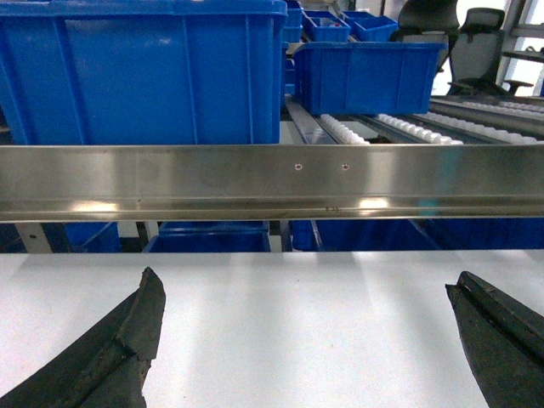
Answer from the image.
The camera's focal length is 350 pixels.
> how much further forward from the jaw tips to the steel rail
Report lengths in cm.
About 31.2 cm, forward only.
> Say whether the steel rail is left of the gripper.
yes
